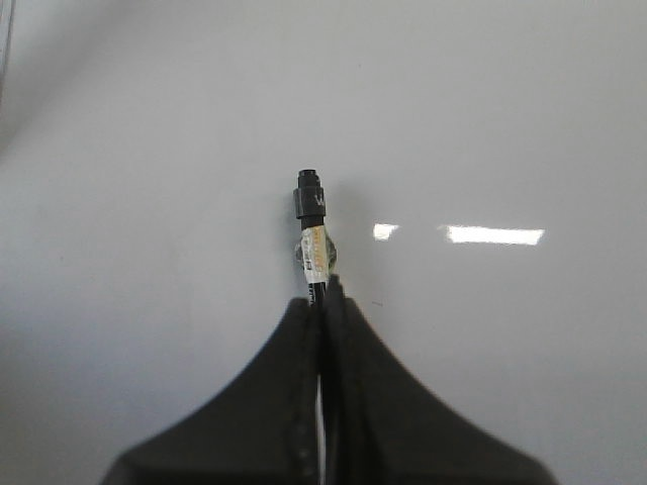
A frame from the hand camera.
(1) Give me the range from the camera to the point at (16, 257).
Solution: roughly 14.6 inches
(2) Estimate the true distance between the point at (266, 200) and the point at (554, 387).
Solution: roughly 9.6 inches
(3) What's the camera depth reading for the point at (448, 134)?
Solution: roughly 14.8 inches
(4) Say the depth of the point at (266, 200).
Solution: roughly 14.7 inches
(5) What's the distance from my viewpoint to the point at (445, 137)?
Solution: roughly 14.8 inches
(6) What's the length of the vector from the point at (197, 394) to the point at (16, 257)?
Solution: roughly 6.7 inches
(7) Where along the depth axis is the point at (197, 394), counting from the camera?
Solution: roughly 14.1 inches
(8) How far is the point at (445, 137) from the point at (324, 99)?
Solution: roughly 3.8 inches
